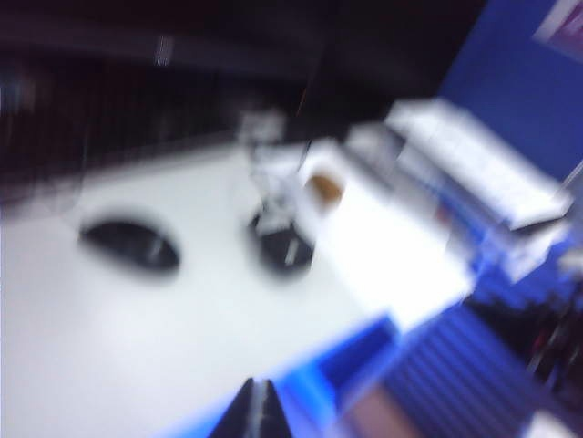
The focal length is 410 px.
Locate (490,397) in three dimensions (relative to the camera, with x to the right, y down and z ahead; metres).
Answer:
(0.502, 0.465, 1.092)

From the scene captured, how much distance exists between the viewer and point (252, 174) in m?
0.64

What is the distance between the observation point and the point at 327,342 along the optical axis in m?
0.46

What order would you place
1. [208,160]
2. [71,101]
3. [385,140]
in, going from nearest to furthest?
[71,101] < [208,160] < [385,140]

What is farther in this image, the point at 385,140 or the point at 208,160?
the point at 385,140

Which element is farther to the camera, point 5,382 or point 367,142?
point 367,142

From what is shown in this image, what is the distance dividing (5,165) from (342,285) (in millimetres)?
405

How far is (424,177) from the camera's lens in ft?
2.69

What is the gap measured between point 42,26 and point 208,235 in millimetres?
296

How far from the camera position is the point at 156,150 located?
57.5 centimetres

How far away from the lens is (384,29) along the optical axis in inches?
31.06

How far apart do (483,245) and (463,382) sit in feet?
1.84

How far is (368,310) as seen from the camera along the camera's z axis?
0.52 m

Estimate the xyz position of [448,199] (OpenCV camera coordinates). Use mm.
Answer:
(286, -40, 792)

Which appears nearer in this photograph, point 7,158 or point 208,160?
point 7,158

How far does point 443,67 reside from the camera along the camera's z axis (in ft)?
3.20

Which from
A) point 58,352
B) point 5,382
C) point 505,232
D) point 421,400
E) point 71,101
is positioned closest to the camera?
point 5,382

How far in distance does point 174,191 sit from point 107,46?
0.20 metres

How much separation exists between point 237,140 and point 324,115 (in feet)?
0.87

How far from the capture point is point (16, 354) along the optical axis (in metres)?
0.33

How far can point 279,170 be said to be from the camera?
2.246ft

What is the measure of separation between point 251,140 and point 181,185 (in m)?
0.20

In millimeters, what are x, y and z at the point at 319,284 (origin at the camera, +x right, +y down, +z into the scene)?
(25, 81, 520)
